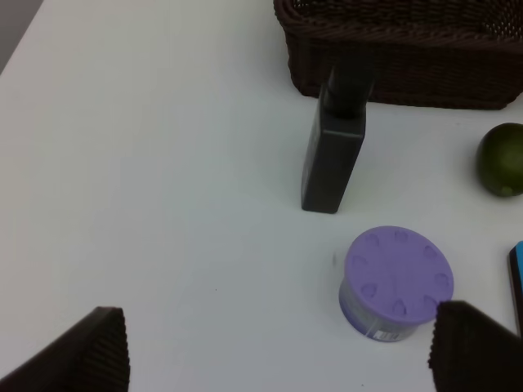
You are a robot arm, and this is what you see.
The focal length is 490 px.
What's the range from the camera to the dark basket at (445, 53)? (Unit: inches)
about 17.9 in
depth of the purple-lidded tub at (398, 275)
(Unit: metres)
about 0.349 m
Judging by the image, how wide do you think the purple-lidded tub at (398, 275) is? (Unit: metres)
about 0.084 m
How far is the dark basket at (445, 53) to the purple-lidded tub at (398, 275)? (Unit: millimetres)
about 225 mm
